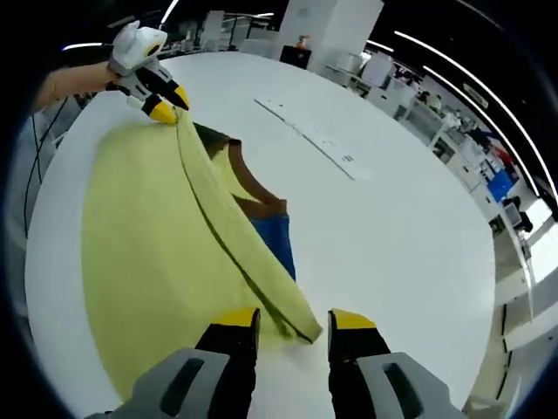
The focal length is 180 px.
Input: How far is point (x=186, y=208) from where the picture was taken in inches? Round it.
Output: 6
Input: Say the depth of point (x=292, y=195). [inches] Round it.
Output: 8
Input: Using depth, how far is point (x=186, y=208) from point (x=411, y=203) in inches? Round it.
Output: 13
